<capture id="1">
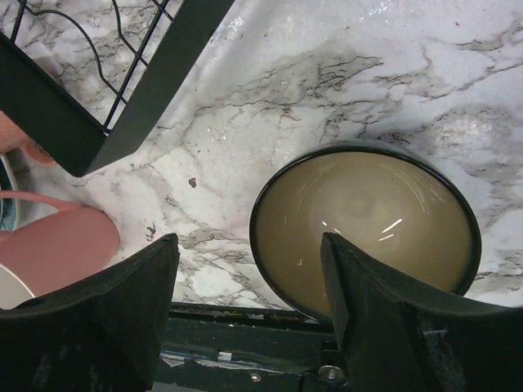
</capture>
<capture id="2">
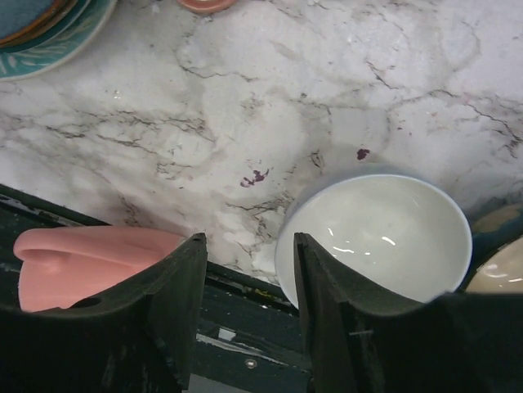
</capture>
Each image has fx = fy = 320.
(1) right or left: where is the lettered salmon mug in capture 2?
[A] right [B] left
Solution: [B]
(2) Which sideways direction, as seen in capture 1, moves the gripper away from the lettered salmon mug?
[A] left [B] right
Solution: [B]
